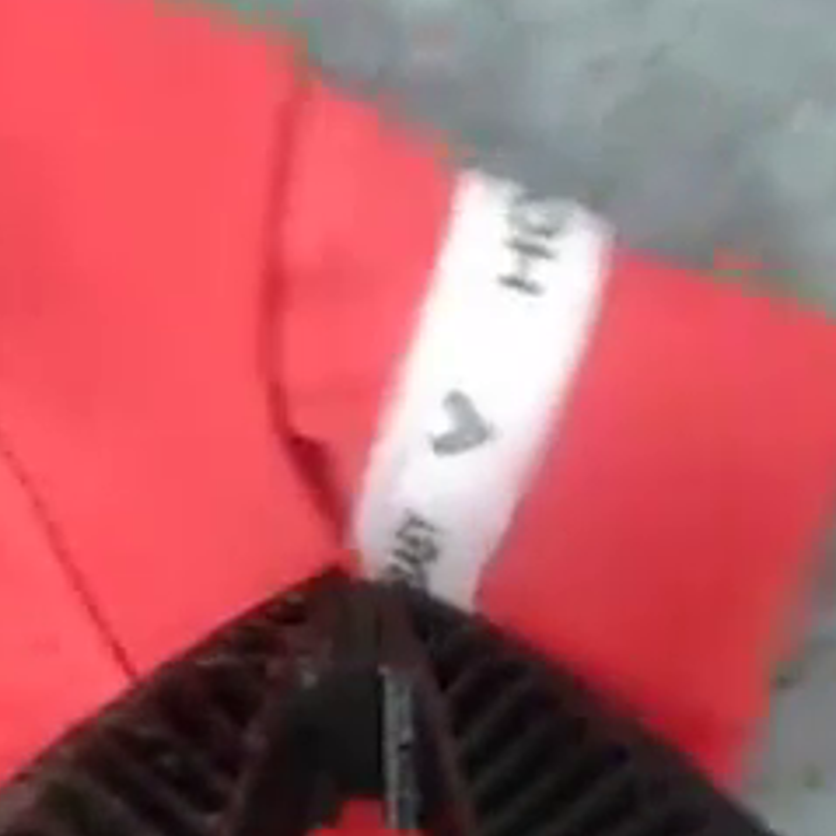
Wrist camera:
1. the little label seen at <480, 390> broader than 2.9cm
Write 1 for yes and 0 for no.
0
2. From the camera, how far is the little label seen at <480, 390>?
Approximately 11.6cm.
